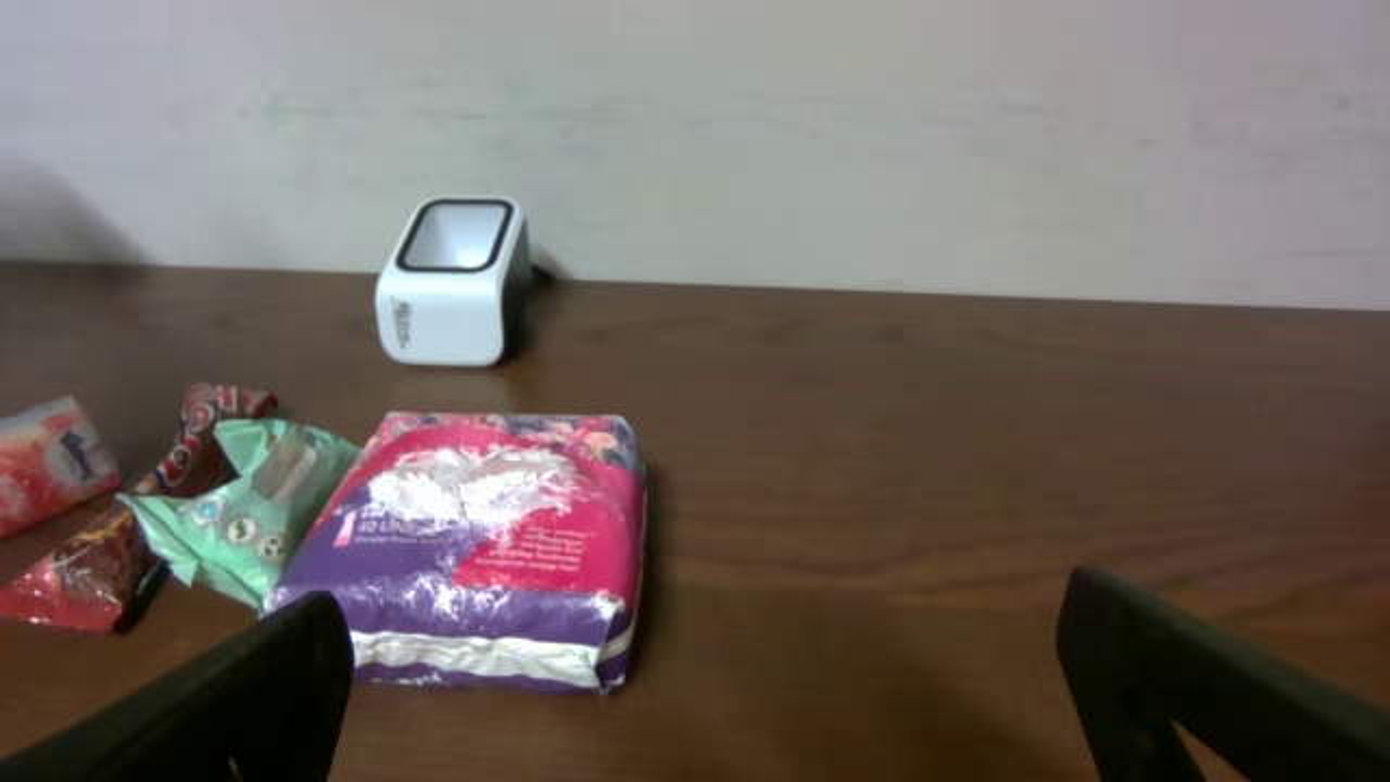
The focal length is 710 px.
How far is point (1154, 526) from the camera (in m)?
0.351
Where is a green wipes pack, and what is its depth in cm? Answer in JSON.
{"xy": [224, 535], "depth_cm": 29.0}
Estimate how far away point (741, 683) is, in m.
0.277
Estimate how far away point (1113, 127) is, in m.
0.514
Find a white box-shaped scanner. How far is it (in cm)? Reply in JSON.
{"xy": [457, 279], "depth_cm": 46.9}
